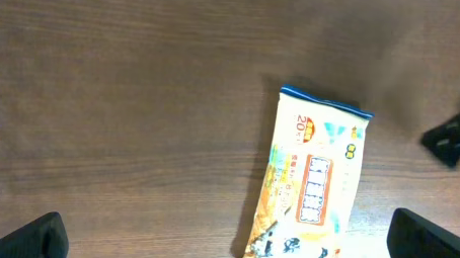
400 millimetres forward along the gripper axis — would that still leave it short of the snack packet?
no

gripper to the snack packet: go left or go right?
right

